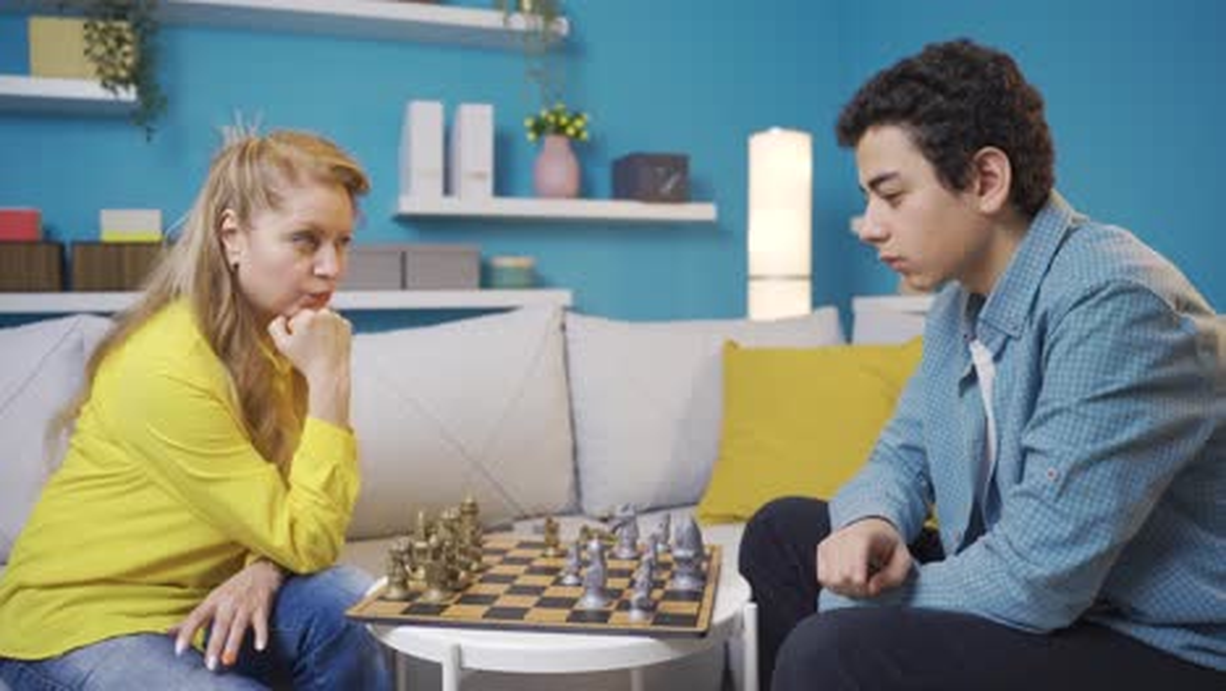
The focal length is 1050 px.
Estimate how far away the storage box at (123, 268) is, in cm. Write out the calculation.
Endpoints: (70, 252), (164, 252)
Physical size ~ 23.4 cm
Size in the image = 164 - 70 = 94 px
Distance = focal length * physical size / size in the image = 1050 * 23.4 / 94 = 261.4 cm
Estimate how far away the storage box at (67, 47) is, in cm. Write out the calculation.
Endpoints: (29, 65), (96, 65)
Physical size ~ 16.6 cm
Size in the image = 96 - 29 = 67 px
Distance = focal length * physical size / size in the image = 1050 * 16.6 / 67 = 260.1 cm
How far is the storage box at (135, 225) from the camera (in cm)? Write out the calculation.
Endpoints: (99, 226), (162, 226)
Physical size ~ 16.1 cm
Size in the image = 162 - 99 = 63 px
Distance = focal length * physical size / size in the image = 1050 * 16.1 / 63 = 268.3 cm
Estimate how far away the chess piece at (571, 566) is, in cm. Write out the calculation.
Endpoints: (576, 541), (574, 586)
Physical size ~ 6.3 cm
Size in the image = sqrt((576 - 574)**2 + (586 - 541)**2) = 45 px
Distance = focal length * physical size / size in the image = 1050 * 6.3 / 45 = 147.0 cm
